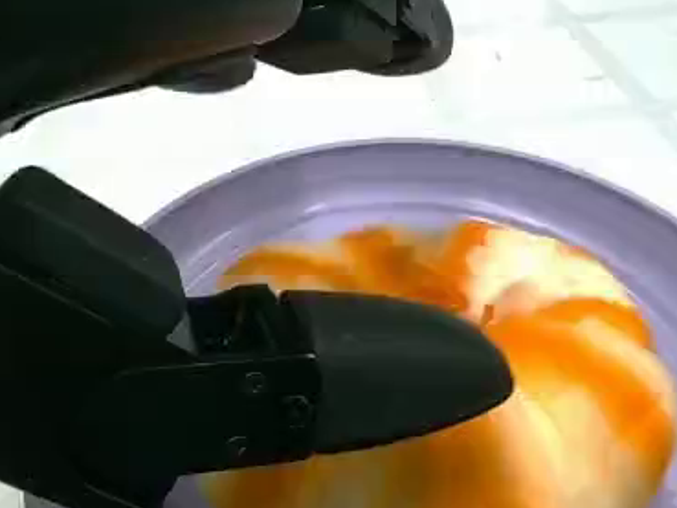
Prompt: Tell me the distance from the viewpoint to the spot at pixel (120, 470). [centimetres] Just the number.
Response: 9.4

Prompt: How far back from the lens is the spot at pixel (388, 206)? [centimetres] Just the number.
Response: 25.0

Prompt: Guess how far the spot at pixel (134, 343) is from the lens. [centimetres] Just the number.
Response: 8.9

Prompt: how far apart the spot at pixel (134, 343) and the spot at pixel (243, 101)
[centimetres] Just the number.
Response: 26.1

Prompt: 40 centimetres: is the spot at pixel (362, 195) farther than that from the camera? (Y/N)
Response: N

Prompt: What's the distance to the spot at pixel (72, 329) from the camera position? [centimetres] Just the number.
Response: 8.6

